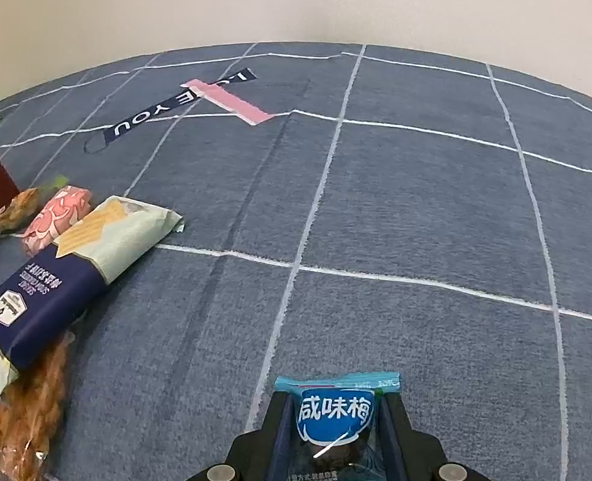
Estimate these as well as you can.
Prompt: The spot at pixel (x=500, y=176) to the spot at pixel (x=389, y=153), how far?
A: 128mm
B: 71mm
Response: B

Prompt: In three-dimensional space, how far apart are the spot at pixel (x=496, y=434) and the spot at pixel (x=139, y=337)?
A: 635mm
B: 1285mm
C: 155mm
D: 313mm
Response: C

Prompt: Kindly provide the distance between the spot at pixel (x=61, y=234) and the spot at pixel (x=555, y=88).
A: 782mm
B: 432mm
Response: B

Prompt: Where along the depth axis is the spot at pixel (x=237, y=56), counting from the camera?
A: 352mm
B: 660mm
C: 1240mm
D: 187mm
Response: A

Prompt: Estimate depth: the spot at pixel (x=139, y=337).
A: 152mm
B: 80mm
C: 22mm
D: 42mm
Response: A

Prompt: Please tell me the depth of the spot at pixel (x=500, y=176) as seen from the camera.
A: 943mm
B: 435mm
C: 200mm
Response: C

